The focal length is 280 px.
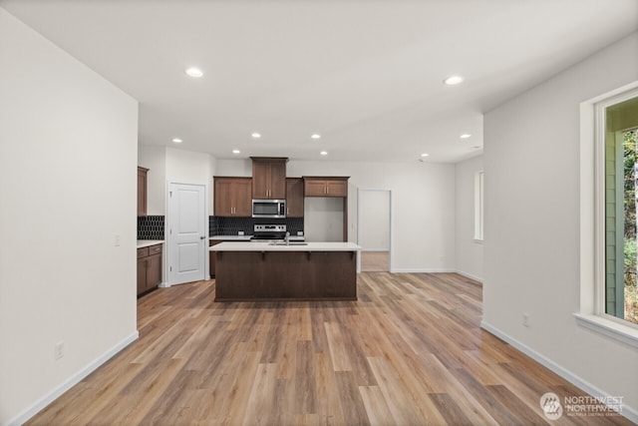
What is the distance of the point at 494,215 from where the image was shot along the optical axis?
3.19 m

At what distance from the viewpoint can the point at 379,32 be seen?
6.06ft

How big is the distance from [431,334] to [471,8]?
3056 mm

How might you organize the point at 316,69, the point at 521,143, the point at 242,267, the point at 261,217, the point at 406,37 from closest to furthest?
the point at 406,37 → the point at 316,69 → the point at 521,143 → the point at 242,267 → the point at 261,217

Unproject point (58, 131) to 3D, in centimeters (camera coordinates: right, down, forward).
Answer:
(-195, -61, 206)

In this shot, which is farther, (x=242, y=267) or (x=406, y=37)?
(x=242, y=267)

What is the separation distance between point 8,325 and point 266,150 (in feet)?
13.9

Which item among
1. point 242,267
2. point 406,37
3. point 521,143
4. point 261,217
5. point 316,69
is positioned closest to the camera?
point 406,37

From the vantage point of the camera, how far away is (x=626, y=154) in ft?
6.81

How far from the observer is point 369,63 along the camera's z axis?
2229 mm

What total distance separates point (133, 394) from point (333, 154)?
483cm

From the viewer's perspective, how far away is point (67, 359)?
2146 mm

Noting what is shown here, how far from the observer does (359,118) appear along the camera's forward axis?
3553 mm

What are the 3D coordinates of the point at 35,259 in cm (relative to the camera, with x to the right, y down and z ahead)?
(-195, 32, 189)

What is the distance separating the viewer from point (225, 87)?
2.68 metres

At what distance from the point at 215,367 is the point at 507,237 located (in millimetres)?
3216

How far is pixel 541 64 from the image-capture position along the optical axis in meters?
2.23

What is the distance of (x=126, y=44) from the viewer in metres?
2.00

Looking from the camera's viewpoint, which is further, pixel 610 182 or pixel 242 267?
pixel 242 267

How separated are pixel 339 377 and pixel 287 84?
8.71 ft

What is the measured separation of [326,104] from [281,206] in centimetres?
336

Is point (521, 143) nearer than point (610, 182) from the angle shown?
No

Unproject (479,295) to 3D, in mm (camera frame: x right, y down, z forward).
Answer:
(2769, 1423, 4730)
